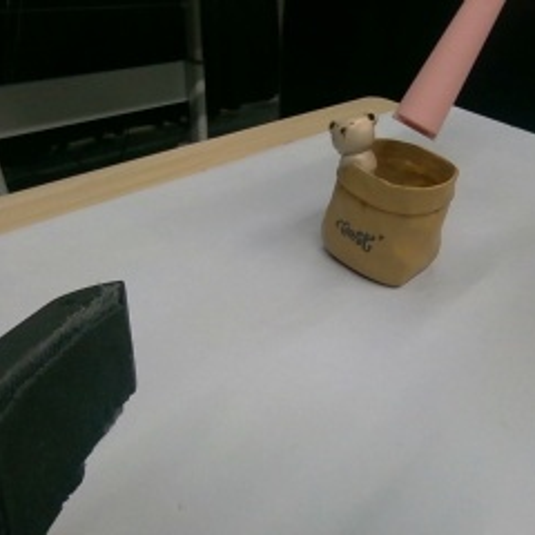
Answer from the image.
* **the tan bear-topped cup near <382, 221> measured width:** 7 centimeters.
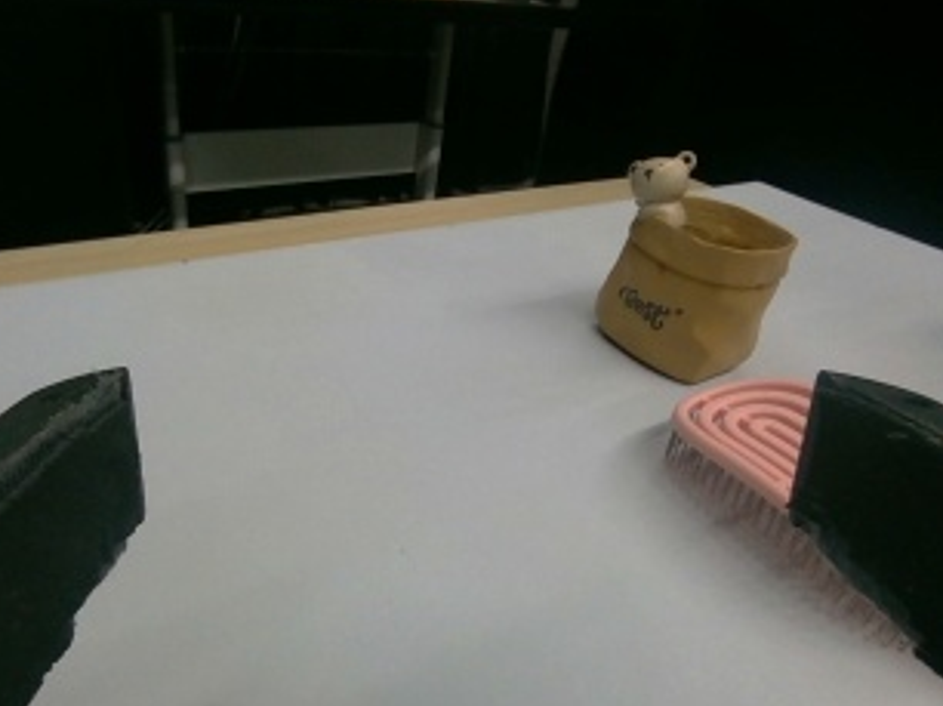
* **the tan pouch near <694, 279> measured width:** 7 centimeters.
